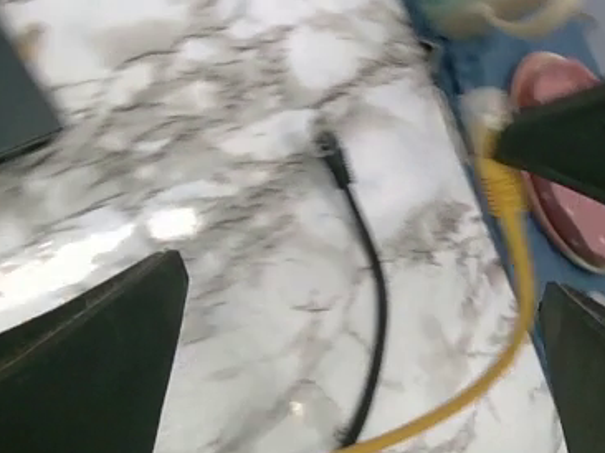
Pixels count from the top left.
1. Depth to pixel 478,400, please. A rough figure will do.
42 cm
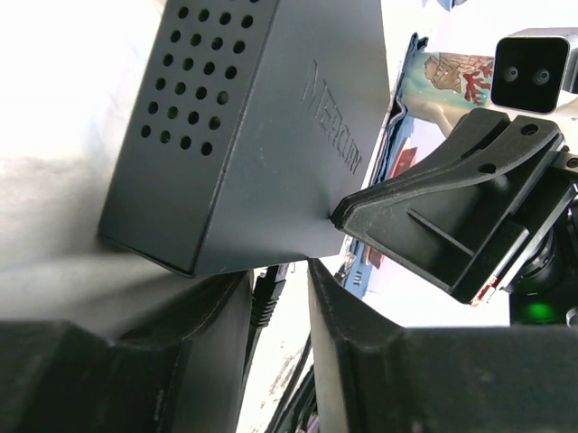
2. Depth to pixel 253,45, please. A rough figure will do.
7 cm
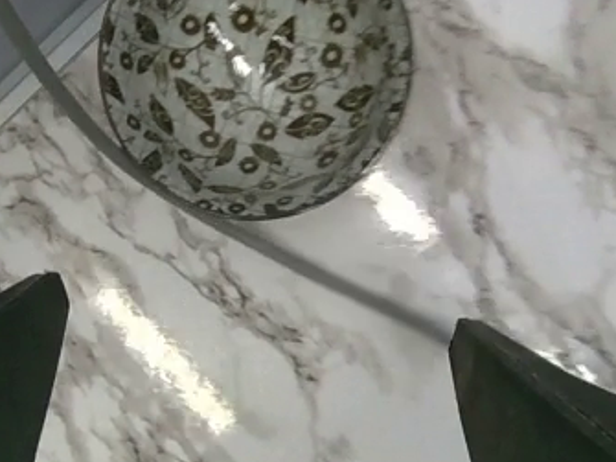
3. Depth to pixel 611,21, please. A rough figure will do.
31 cm
